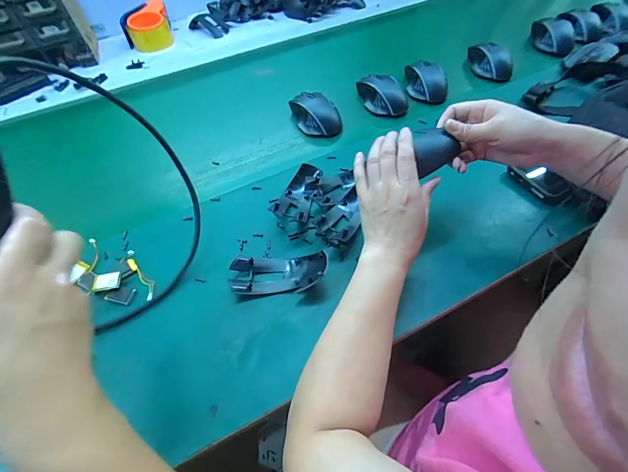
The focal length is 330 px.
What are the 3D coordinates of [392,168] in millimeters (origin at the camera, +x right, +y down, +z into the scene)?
(81, -70, 339)

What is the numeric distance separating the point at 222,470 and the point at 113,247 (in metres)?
0.360

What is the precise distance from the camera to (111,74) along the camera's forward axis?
70.5 cm

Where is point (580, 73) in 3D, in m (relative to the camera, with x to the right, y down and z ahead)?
(0.481, -0.293, 0.587)

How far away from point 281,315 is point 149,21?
30.99 inches

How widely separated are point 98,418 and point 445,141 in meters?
0.400

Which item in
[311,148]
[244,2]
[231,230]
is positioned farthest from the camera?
[244,2]

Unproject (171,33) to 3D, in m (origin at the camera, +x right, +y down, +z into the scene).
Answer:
(-0.356, -0.507, 0.814)

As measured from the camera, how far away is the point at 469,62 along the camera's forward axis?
66.5cm

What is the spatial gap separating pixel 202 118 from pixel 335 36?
1.287ft

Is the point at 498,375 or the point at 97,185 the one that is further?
the point at 97,185

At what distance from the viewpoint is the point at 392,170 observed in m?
0.338

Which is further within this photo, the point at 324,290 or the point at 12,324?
the point at 324,290

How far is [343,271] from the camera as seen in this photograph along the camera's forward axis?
1.332 feet

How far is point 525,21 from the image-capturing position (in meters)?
0.879

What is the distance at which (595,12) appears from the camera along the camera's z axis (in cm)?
70.4

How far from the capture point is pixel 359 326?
0.995 ft

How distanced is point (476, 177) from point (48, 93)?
0.834 meters

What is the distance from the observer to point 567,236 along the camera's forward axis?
419 mm

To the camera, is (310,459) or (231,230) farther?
(231,230)

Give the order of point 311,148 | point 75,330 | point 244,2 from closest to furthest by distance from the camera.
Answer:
point 75,330 → point 311,148 → point 244,2

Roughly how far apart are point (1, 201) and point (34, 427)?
157 mm

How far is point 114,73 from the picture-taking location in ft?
2.312
